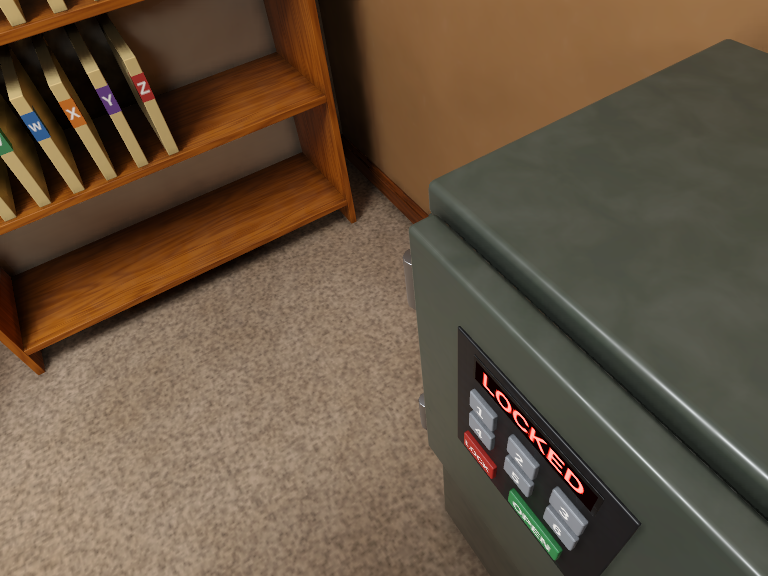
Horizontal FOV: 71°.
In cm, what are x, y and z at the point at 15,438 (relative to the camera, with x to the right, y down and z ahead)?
(-91.7, 37.5, 134.8)

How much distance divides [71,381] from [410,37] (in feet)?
4.039

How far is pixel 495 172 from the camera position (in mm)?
480

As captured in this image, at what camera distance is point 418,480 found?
1176mm

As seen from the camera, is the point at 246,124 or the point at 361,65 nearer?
the point at 246,124

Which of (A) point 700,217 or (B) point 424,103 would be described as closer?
(A) point 700,217

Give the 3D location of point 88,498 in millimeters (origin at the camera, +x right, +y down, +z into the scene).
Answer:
(-669, 477, 1227)

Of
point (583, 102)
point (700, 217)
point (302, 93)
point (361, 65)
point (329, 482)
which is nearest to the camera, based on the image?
point (700, 217)

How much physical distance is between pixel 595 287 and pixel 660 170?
0.490 ft

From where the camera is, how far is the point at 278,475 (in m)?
1.216

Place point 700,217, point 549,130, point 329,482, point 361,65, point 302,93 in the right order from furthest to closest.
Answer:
1. point 361,65
2. point 302,93
3. point 329,482
4. point 549,130
5. point 700,217

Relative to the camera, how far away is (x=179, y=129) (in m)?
1.359

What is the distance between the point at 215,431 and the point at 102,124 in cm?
84.7

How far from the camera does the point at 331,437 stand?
126.2 centimetres

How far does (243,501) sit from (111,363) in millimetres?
579

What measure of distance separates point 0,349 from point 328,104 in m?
1.158

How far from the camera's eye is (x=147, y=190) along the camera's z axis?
1.644 m

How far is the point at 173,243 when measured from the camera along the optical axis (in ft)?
5.284

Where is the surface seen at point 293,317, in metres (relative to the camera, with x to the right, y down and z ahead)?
(-0.252, 0.082, 1.508)

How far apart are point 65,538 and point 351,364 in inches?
28.77

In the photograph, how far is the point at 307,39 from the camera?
52.19 inches

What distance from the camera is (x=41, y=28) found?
0.996m
